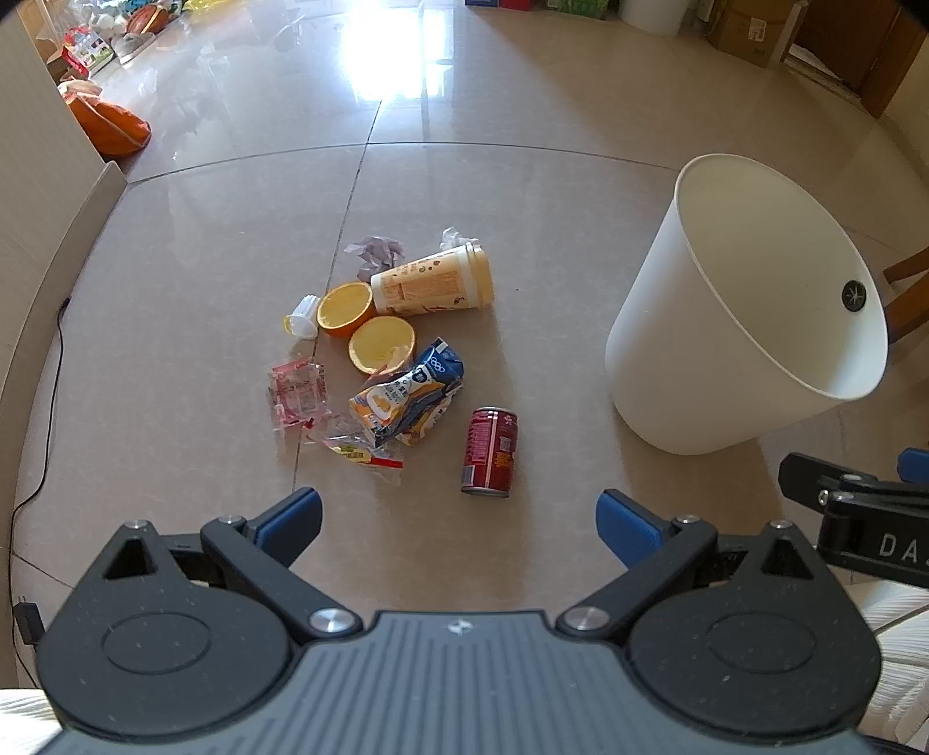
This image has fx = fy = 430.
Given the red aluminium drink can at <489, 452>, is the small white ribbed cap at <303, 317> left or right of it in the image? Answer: left
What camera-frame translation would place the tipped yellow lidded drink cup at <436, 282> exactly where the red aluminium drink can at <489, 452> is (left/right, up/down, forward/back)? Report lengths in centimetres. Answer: 5.7 cm right, then 18.3 cm down, then 5.2 cm back
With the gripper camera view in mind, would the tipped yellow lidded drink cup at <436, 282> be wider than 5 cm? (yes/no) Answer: yes
